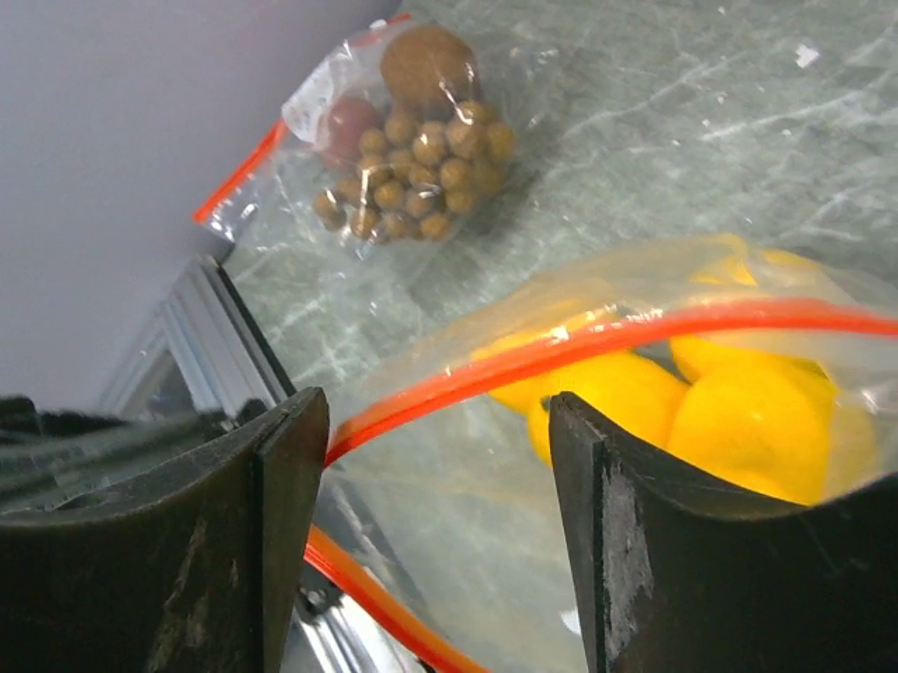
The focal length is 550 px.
**Question:** With 0.2 meters more along my pointing direction, would I still be short of the brown round fruit at (428, 69)?
(1) Yes
(2) No
**Answer:** 1

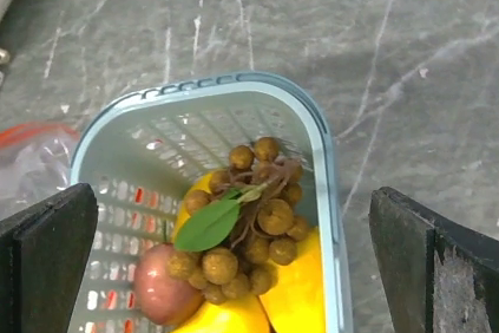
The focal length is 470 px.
**Question:** With 0.1 meters more along my pointing direction, would I still be short of the basket at (158, 137)?
(1) No
(2) Yes
**Answer:** 2

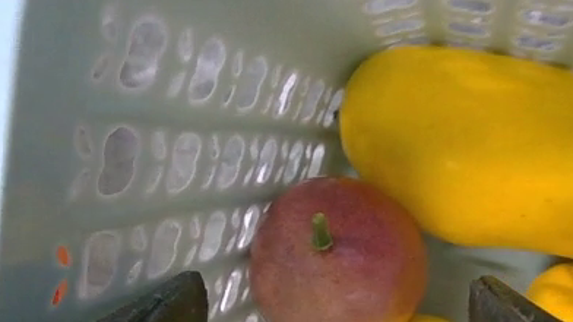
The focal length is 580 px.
**Question:** With 0.04 meters more along my pointing direction, would I still be short of the matte brown round fruit at (336, 252)?
(1) Yes
(2) No
**Answer:** 2

